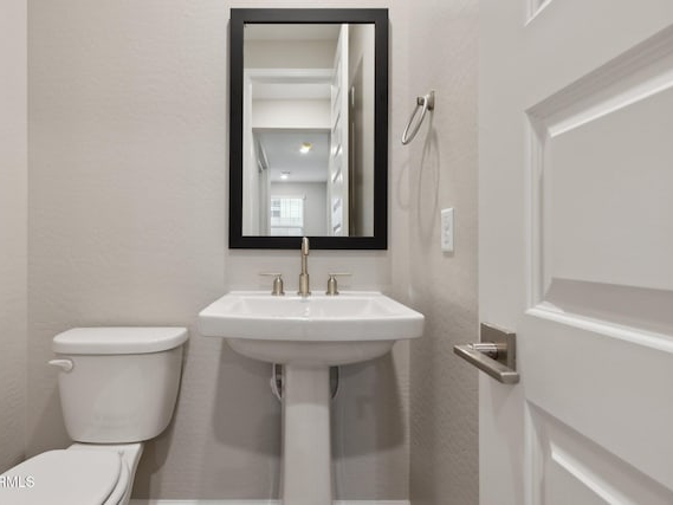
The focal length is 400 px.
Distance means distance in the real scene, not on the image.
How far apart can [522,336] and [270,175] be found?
3.89 feet

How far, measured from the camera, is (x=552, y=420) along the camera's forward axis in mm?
447

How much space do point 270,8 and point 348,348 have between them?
126cm

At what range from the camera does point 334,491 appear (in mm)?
1477

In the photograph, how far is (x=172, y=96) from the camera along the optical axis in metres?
1.46

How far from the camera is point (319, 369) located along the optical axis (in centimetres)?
113

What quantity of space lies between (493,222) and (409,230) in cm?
92

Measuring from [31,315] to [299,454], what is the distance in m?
1.12

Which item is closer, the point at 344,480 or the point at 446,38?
the point at 446,38

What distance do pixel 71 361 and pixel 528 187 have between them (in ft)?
4.55

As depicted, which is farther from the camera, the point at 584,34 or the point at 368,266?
the point at 368,266

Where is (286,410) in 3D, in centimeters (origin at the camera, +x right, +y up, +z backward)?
(-14, -45, -114)

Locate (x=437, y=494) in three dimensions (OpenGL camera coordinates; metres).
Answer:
(0.29, -0.70, -1.17)

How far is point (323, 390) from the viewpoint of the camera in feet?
3.72

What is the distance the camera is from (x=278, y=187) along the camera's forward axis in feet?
4.95

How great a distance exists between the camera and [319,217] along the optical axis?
4.97ft

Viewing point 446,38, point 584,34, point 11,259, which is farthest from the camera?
point 11,259

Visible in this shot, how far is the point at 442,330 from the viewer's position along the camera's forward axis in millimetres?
1141

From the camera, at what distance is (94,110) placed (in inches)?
57.2

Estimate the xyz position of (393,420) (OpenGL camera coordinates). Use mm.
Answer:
(211, -626, -1494)

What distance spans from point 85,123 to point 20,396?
1.02 meters

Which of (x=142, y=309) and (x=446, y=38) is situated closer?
(x=446, y=38)

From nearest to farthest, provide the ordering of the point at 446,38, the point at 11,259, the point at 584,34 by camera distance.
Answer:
the point at 584,34 → the point at 446,38 → the point at 11,259
